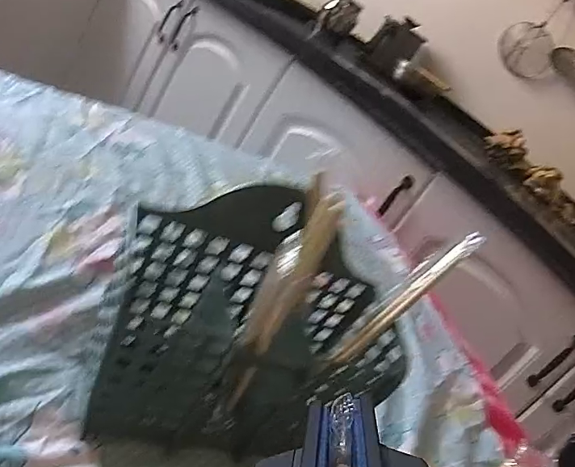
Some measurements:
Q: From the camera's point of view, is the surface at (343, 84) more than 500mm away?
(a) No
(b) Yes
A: b
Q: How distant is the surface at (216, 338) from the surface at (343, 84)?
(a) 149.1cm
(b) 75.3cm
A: b
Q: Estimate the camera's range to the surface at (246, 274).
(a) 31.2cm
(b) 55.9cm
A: a
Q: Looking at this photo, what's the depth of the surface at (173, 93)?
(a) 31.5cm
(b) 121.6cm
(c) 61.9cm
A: b
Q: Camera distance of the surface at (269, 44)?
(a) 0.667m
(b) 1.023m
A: b
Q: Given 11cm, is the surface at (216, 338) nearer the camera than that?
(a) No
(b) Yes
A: a
